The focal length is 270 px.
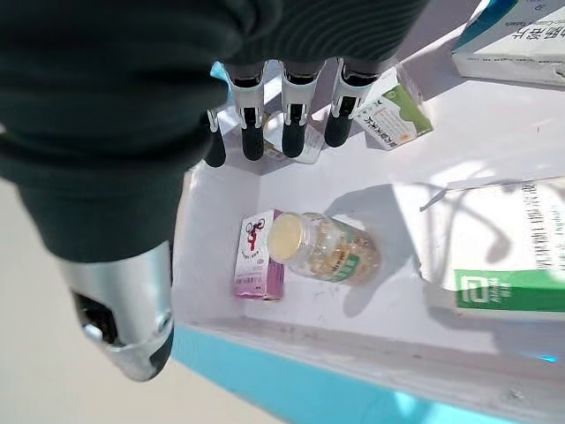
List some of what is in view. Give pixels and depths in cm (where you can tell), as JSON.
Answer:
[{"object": "bottle", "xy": [327, 251]}, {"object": "pink box", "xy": [259, 256], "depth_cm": 33.7}, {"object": "white-and-green box", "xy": [504, 256]}, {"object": "small green-and-white box", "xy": [392, 115]}]

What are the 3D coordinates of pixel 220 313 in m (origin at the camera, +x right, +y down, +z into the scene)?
(-0.073, 0.125, 0.345)

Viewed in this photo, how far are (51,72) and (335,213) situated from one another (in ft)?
0.891

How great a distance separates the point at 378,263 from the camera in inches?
9.46

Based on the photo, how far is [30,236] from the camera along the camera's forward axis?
46.2 cm

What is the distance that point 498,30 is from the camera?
0.196m

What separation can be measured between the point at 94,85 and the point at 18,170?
20 millimetres

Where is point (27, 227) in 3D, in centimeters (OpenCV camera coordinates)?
(-42.2, 2.3, 46.1)

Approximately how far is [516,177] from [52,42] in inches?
9.30

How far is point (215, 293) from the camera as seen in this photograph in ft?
1.145

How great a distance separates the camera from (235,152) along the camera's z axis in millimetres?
391

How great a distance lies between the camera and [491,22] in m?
0.200

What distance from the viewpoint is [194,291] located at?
0.338 m

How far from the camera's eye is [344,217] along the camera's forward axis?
28.3cm
